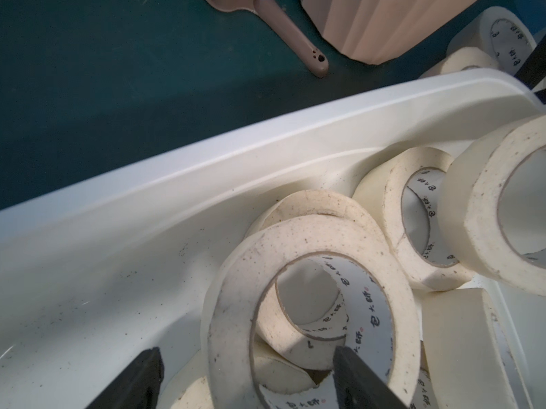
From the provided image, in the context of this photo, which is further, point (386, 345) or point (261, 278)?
point (386, 345)

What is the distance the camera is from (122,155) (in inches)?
6.17

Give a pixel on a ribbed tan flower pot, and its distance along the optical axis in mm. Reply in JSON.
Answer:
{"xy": [379, 28], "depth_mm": 215}

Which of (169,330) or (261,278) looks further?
(169,330)

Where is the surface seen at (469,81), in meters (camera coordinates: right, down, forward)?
(0.126, -0.075, 0.166)

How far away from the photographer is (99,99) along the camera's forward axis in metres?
0.16

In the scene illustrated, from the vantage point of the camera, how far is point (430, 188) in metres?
0.23

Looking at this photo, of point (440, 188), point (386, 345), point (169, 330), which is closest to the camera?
point (386, 345)

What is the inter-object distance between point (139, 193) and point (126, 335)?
0.341 ft

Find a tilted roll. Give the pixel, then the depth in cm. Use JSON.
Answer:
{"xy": [234, 305], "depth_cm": 9.4}

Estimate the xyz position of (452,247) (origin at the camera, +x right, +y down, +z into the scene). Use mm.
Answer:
(135, 31, 187)

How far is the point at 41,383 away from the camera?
11.5 centimetres

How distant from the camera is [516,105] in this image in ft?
0.63

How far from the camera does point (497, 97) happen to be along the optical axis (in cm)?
18.6

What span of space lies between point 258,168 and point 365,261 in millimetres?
73

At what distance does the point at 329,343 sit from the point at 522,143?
17.4cm

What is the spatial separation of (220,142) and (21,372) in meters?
0.17

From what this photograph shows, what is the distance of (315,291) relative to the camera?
0.628 feet

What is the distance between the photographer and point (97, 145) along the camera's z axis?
152mm
